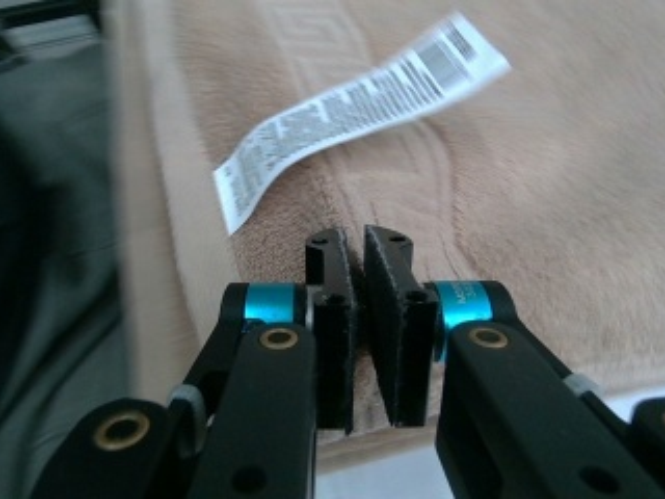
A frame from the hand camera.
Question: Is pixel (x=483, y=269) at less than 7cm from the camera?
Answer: no

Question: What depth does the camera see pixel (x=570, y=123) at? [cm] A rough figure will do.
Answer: 21cm

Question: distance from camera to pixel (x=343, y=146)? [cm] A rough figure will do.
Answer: 18cm

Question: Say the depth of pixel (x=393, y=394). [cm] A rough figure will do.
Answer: 8cm

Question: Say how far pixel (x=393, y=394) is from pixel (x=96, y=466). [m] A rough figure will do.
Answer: 0.05m

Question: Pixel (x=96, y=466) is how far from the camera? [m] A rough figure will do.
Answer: 0.05m

